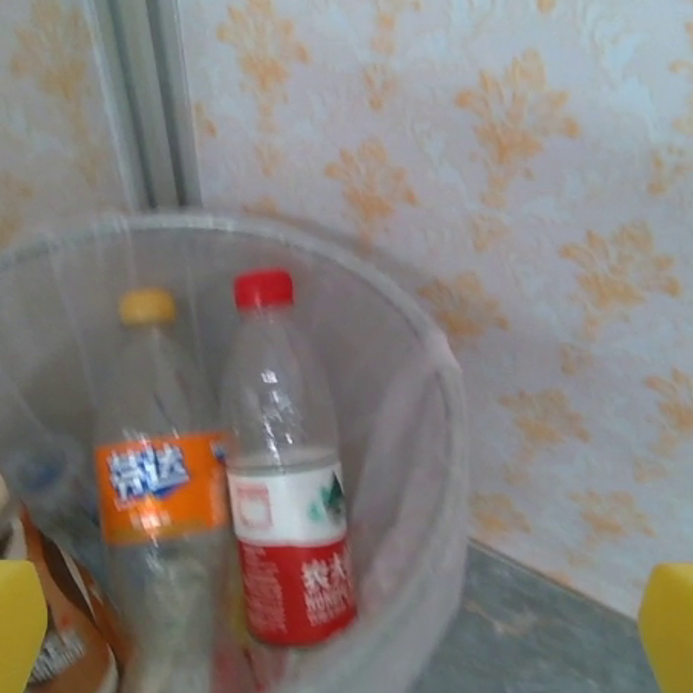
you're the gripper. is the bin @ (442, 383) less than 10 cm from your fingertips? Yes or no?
no

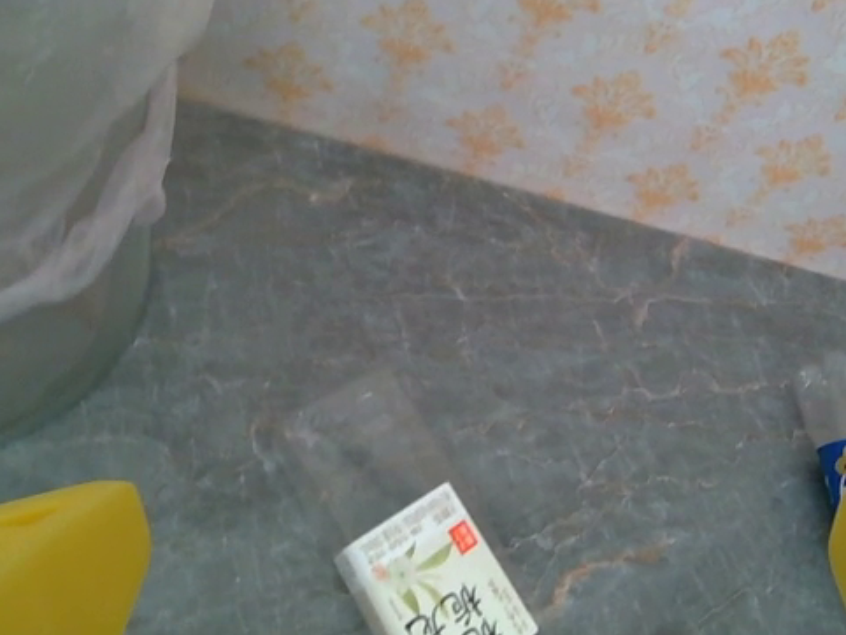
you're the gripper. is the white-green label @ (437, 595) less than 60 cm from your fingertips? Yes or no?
yes

